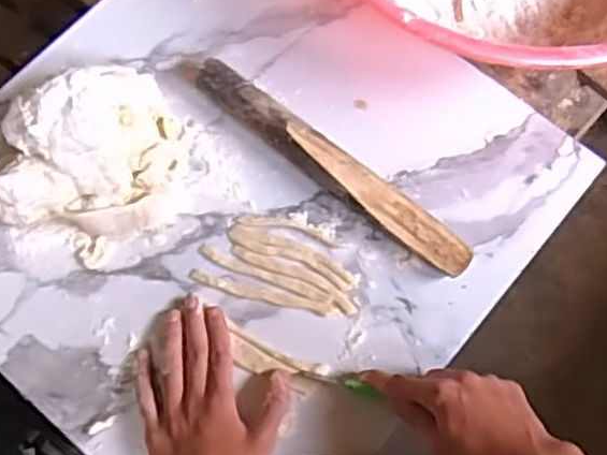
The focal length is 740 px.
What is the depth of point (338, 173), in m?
0.659
